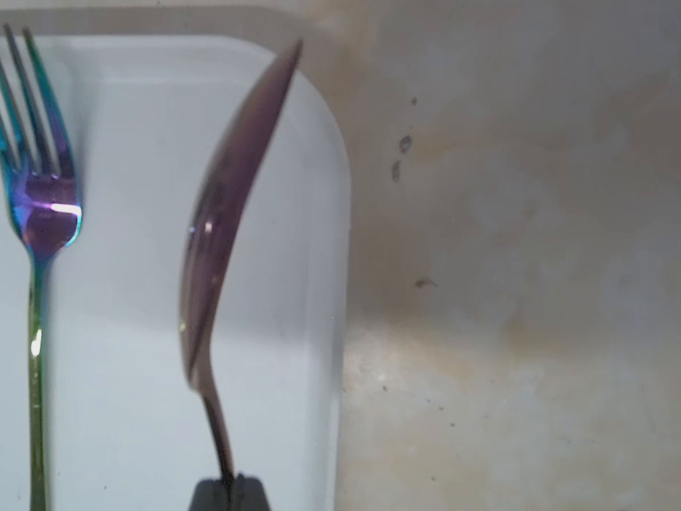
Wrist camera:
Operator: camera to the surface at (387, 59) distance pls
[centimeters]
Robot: 12.1 cm.
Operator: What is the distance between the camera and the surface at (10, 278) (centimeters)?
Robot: 12.6 cm.
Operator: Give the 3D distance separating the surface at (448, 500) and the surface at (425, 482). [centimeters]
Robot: 0.8 cm.
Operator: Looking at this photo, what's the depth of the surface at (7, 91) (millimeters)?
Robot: 108 mm.
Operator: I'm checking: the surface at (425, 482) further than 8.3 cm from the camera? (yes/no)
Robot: Yes.
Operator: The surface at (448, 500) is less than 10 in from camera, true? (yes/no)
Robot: Yes.
